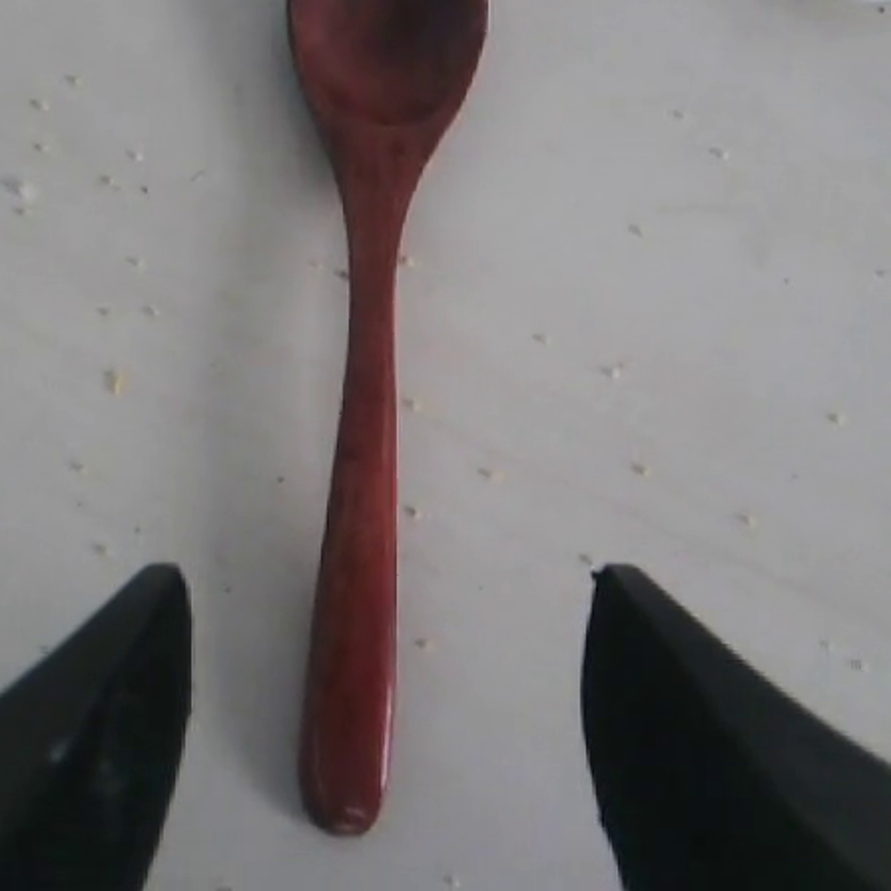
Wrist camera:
Q: The wooden spoon: nearer than 7 centimetres to the end effector's fingertips?
A: no
